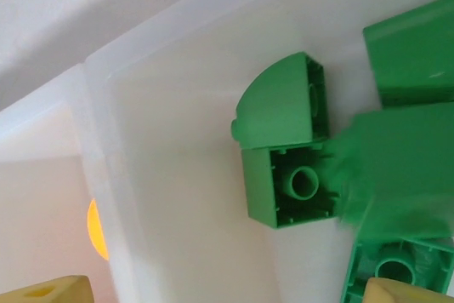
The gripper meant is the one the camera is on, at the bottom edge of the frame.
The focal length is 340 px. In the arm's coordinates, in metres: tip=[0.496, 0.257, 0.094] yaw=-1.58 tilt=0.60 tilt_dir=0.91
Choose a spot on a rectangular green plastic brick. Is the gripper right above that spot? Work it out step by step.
Rectangular green plastic brick: pixel (424, 263)
Going straight down, the gripper lands at: (300, 231)
Gap right in the picture ≈ 0.049 m
Gap up in the picture ≈ 0.001 m
Picture right, in the arm's axes = (cos(yaw), sin(yaw)) = (cos(-1.58), sin(-1.58)) = (-0.009, -1.000)
Picture up, in the arm's axes = (-sin(yaw), cos(yaw)) = (1.000, -0.009)
Move = gap right × picture right + gap up × picture up = 0.049 × (-0.009, -1.000) + 0.001 × (1.000, -0.009) = (0.001, -0.049) m
New position = tip + move = (0.496, 0.257) + (0.001, -0.049) = (0.497, 0.208) m
Distance to move = √(0.001² + (-0.049)²) = 0.049 m
Lined up (within 0.02 m)? 0.049 ≥ 0.02, so no
